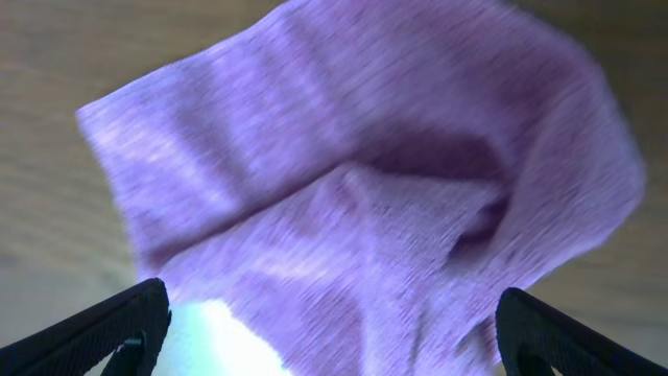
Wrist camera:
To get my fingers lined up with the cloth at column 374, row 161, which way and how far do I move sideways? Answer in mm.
23 millimeters right.
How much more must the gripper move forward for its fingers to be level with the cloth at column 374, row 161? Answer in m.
Around 0.102 meters.
